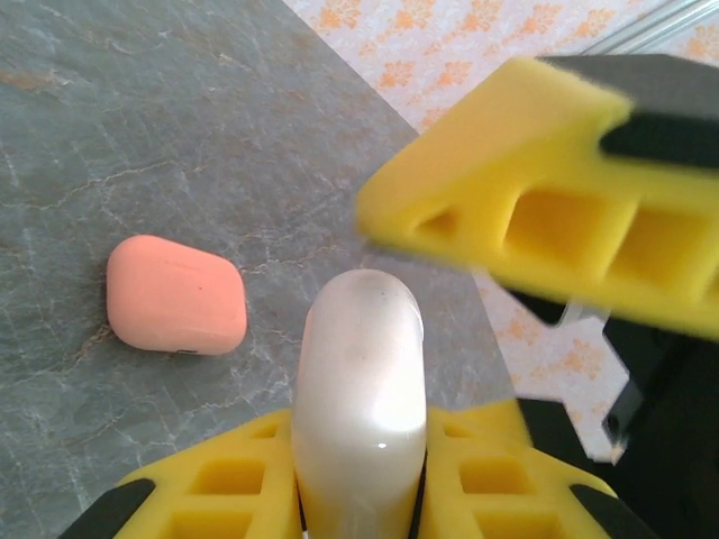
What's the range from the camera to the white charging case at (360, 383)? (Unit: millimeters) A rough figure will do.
62
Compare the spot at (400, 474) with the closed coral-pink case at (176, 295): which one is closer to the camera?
spot at (400, 474)
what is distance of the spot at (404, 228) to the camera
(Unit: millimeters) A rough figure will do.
62
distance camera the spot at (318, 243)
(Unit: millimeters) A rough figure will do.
313
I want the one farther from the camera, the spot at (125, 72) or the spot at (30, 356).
spot at (125, 72)
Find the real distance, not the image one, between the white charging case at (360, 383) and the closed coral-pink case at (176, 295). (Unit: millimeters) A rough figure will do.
124
